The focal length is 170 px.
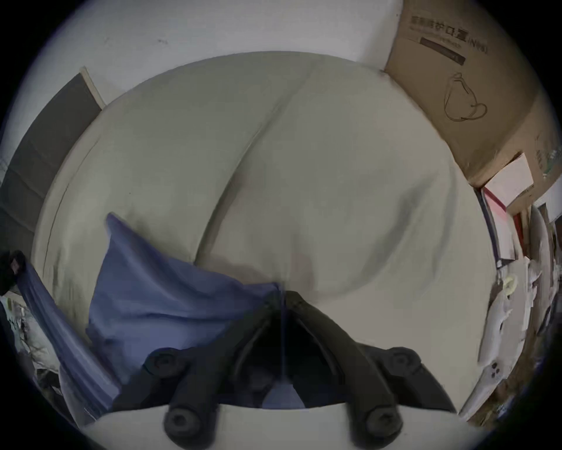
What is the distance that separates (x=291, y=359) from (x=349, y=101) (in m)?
0.334

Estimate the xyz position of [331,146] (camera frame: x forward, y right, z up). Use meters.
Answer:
(0.162, 0.054, 0.086)

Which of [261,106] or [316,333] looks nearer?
[316,333]

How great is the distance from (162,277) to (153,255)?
2.1 cm

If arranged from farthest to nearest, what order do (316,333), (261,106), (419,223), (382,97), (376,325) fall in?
(382,97), (261,106), (419,223), (376,325), (316,333)

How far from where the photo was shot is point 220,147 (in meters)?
0.158

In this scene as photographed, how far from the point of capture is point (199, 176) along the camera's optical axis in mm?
144

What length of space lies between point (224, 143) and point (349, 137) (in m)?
0.144

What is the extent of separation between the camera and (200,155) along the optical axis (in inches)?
6.06

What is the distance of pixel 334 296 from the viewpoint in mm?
108

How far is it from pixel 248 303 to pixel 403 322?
0.130 meters

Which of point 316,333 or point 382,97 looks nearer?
point 316,333

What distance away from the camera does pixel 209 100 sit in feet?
0.679

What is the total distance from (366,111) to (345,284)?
0.259 meters

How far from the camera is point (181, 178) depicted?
0.473 ft

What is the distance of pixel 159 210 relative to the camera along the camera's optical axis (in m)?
0.133

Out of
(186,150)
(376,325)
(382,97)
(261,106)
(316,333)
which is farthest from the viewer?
(382,97)

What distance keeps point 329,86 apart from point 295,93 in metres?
0.089

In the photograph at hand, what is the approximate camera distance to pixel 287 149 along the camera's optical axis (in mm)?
158

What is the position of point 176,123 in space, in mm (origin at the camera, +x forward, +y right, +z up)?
(186, -157, 152)

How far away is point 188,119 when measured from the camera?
18.6 centimetres

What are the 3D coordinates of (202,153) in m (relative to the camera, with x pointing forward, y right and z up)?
(0.155, -0.084, 0.076)

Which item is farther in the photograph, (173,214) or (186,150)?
(186,150)
